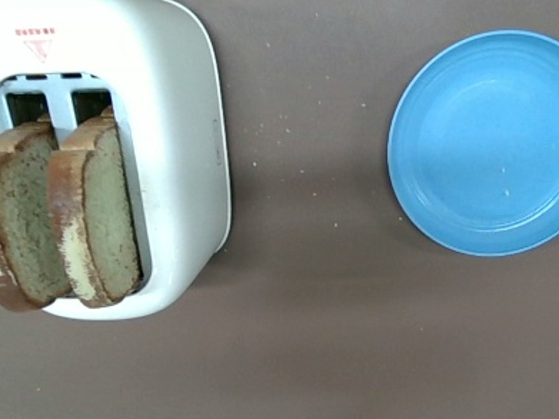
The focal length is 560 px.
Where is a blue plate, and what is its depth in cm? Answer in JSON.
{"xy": [499, 143], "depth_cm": 50.8}
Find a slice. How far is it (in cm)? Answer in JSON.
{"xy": [0, 182], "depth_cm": 30.4}
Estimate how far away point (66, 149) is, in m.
0.31
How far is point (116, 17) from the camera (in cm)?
33.0
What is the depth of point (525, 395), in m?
0.61
